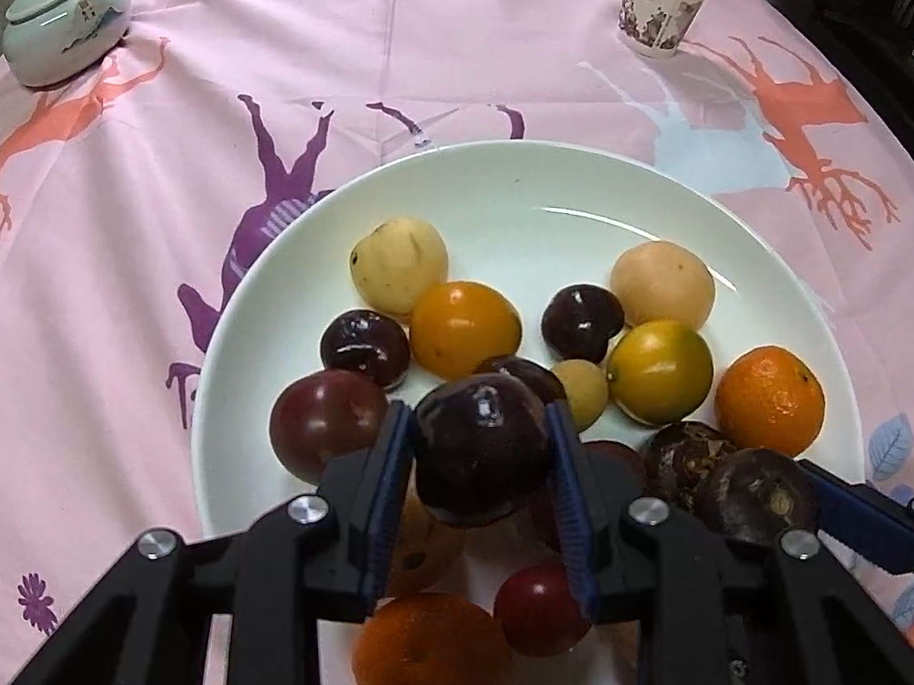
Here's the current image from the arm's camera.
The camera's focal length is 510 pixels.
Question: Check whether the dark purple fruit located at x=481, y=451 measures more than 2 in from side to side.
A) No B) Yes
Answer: A)

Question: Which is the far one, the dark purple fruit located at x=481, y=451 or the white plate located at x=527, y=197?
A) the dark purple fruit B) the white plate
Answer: B)

